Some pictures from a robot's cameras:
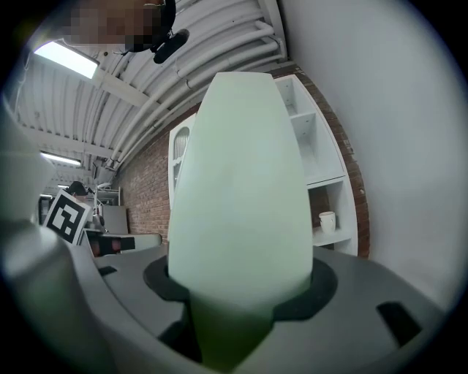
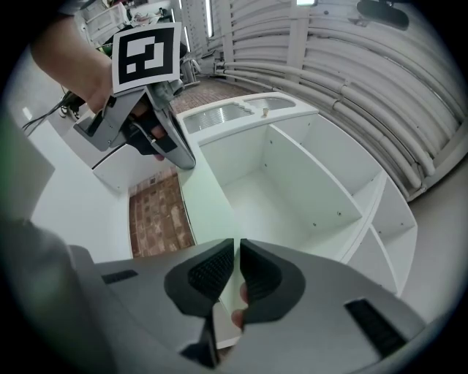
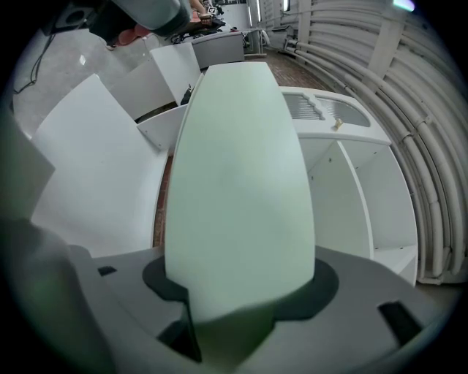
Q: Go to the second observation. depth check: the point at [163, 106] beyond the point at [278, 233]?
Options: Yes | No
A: No
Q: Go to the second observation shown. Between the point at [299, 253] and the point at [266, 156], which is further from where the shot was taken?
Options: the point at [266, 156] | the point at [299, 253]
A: the point at [266, 156]
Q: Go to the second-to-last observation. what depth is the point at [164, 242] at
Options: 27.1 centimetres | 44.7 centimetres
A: 44.7 centimetres
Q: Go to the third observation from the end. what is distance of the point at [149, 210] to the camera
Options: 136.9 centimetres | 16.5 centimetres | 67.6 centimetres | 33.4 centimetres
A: 136.9 centimetres
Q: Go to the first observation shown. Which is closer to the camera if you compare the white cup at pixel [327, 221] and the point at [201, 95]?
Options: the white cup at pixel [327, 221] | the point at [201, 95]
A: the white cup at pixel [327, 221]
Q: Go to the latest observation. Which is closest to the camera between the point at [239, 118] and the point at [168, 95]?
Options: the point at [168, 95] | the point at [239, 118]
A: the point at [239, 118]
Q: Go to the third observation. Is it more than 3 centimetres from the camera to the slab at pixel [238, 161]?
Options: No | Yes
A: Yes
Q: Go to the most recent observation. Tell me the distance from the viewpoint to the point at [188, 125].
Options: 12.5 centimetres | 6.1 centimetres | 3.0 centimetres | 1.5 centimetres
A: 6.1 centimetres
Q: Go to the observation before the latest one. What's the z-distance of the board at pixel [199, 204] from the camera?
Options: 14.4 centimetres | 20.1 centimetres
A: 14.4 centimetres
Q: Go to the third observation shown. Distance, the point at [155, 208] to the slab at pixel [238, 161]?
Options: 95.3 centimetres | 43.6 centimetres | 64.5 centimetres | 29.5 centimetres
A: 64.5 centimetres
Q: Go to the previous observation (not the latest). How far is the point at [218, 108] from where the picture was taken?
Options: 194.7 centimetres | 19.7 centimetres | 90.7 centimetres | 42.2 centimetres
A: 42.2 centimetres
